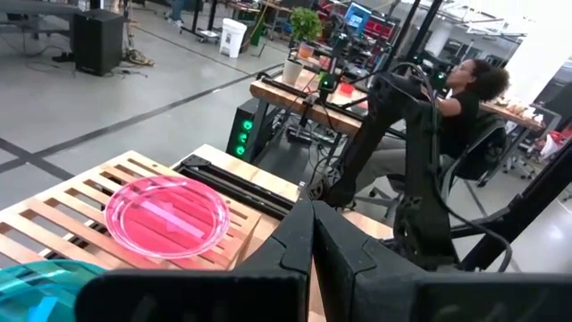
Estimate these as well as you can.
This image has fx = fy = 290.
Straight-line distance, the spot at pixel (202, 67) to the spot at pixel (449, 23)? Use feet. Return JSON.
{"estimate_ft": 12.8}
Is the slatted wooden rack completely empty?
No, it is not.
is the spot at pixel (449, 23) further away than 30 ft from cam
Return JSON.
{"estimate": false}
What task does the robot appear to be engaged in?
Handling plates at a wooden rack, apparently.
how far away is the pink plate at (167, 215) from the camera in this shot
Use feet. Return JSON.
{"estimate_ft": 1.3}
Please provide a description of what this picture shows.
A black gripper is positioned over a wooden work surface with a translucent pink plate on a slatted rack and a teal object nearby, while a person sits beside robotic equipment in a large workshop.
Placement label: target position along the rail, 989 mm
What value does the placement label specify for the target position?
989 mm
